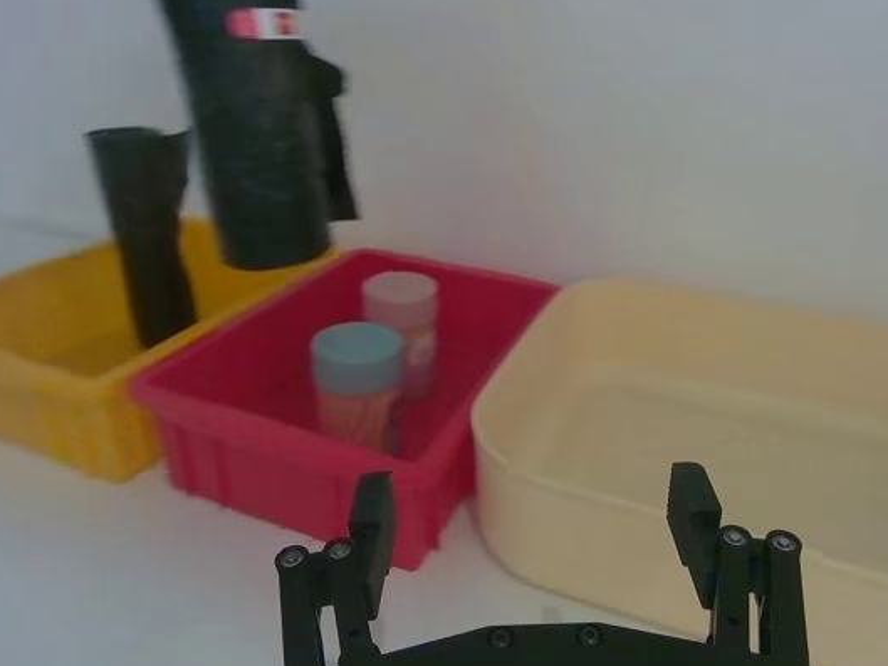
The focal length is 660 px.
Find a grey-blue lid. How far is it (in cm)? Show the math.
Pixel: (356, 354)
Endpoints: (313, 358), (400, 358)
Span in pixels = 400 - 313 = 87 px
Physical span ~ 4.5 cm
Depth = focal length * physical span / span in pixels = 660 * 4.5 / 87 = 34.1 cm
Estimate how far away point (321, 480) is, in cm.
31.3
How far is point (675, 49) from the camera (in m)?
0.394
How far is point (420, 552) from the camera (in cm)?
32.2
